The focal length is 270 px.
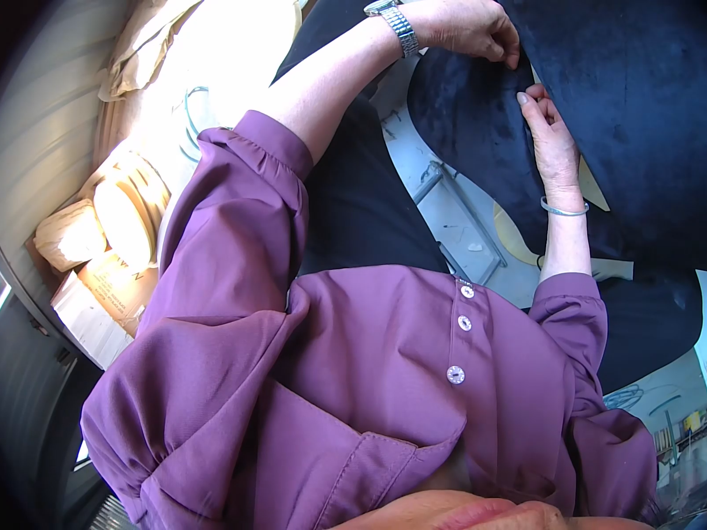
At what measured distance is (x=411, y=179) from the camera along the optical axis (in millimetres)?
649

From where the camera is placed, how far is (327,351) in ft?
0.518

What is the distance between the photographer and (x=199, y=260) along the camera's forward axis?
15.3 centimetres

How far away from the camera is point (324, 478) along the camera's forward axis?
0.092 m

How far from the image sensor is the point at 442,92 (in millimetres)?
338

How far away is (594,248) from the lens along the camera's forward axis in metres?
0.291

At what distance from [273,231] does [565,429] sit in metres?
0.299

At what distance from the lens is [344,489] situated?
0.089 meters

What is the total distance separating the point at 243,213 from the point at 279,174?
0.140ft

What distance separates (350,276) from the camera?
228mm

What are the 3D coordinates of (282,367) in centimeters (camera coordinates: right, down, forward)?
(-4.1, 5.7, 14.2)

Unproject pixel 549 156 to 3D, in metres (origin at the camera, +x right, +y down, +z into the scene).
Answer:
(0.213, -0.125, 0.225)

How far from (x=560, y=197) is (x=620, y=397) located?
207.0cm

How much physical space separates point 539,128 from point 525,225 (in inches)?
8.86

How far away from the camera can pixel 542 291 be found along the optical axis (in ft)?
0.914

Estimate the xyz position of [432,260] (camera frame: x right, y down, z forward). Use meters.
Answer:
(0.102, -0.006, 0.342)
